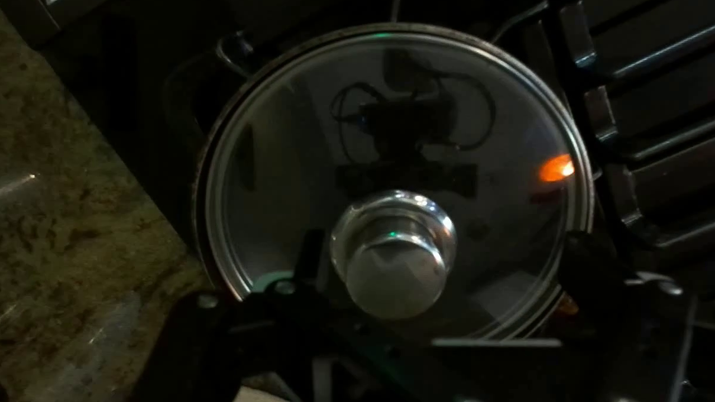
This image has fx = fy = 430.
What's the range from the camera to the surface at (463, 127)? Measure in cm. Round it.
19 cm
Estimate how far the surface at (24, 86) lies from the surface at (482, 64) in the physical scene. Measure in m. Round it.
0.30 m
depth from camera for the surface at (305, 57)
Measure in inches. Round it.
7 in
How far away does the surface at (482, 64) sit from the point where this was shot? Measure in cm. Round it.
18 cm
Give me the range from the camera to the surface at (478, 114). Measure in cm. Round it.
19 cm
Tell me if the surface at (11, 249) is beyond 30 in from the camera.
nope
